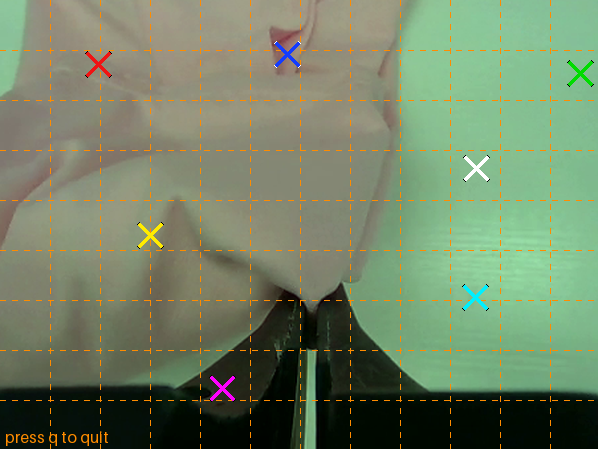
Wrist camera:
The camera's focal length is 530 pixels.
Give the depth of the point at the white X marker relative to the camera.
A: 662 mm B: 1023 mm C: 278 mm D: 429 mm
C: 278 mm

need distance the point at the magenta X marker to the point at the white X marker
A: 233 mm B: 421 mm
A: 233 mm

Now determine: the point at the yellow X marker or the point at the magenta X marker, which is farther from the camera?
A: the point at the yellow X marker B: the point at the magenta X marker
A: the point at the yellow X marker

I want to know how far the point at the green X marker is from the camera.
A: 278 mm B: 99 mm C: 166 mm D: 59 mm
A: 278 mm

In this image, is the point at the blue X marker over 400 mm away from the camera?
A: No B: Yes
A: No

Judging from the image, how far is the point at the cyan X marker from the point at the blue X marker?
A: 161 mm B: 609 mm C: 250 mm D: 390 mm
A: 161 mm

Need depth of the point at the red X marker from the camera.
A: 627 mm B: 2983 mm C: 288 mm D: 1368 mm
C: 288 mm

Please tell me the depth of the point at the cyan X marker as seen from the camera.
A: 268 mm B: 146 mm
A: 268 mm

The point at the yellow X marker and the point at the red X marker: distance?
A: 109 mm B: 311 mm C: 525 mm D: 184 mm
D: 184 mm

